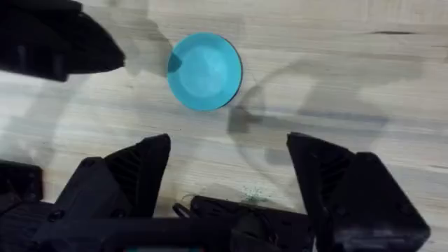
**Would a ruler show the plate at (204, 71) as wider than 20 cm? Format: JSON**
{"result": false}

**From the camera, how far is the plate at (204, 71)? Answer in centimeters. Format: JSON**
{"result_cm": 38.5}

